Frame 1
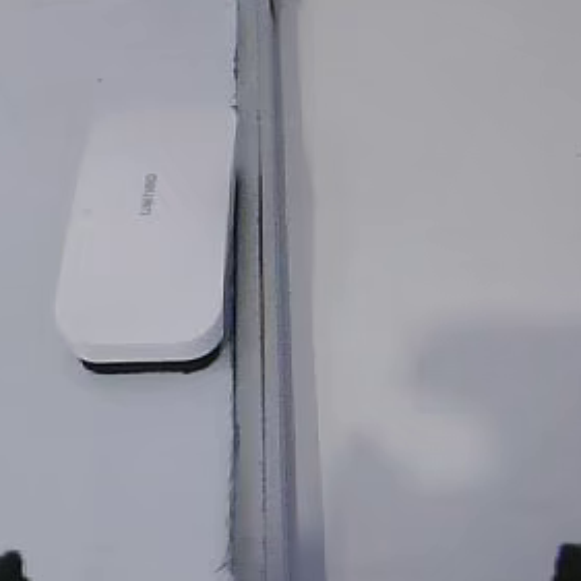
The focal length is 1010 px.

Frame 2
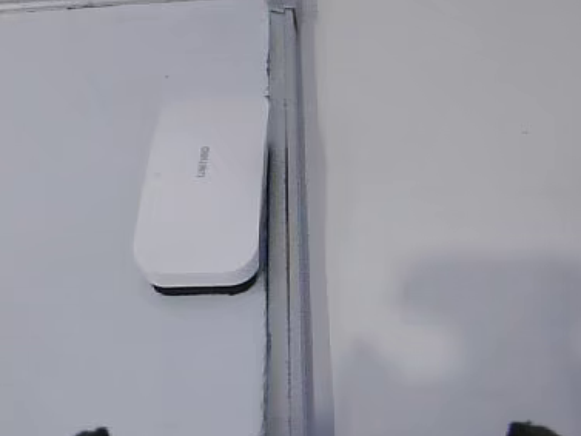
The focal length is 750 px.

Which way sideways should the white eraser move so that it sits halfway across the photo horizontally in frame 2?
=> right
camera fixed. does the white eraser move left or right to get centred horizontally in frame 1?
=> right
